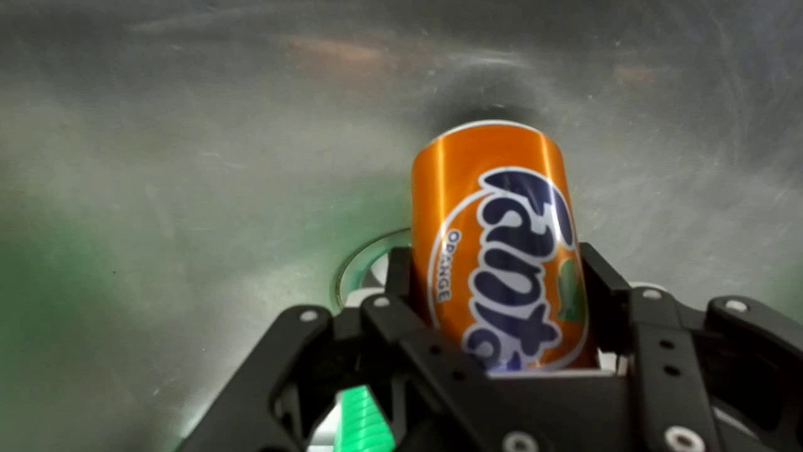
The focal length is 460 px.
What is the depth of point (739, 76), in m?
0.17
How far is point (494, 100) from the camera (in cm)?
17.6
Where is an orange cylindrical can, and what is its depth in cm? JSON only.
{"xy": [497, 269], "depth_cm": 12.9}
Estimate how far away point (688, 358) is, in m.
0.09
